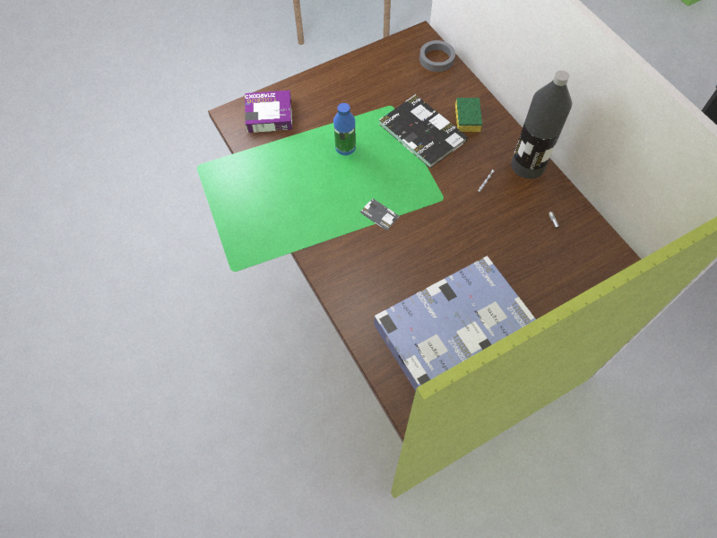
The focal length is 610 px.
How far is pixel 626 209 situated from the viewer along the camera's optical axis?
1449 mm

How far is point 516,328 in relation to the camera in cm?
130.6

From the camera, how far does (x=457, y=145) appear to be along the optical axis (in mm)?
1599

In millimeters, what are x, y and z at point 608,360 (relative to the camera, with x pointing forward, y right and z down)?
(1835, 753, 277)

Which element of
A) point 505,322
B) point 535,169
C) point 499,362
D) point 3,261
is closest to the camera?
point 499,362

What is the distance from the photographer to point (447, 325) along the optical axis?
4.301 ft

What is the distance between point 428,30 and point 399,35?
0.092m

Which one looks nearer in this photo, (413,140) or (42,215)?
(413,140)

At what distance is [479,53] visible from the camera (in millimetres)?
1708

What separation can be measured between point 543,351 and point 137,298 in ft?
5.014

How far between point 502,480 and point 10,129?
91.46 inches

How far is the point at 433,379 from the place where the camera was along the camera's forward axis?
889 millimetres

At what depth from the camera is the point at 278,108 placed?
1.633m

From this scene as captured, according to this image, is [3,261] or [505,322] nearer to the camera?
[505,322]

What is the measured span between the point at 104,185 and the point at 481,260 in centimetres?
163.3

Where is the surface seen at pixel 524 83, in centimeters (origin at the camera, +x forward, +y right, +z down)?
(158.3, 43.3, -48.2)

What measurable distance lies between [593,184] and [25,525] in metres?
1.863

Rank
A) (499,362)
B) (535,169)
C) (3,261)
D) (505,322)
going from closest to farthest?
(499,362), (505,322), (535,169), (3,261)

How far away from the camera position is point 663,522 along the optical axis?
5.831 feet

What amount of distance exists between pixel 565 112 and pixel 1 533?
192.8 cm

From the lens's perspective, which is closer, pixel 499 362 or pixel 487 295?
pixel 499 362

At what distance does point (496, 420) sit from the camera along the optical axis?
1.546 metres

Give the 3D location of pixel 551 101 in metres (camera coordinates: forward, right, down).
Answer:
(1.336, 0.424, -0.367)
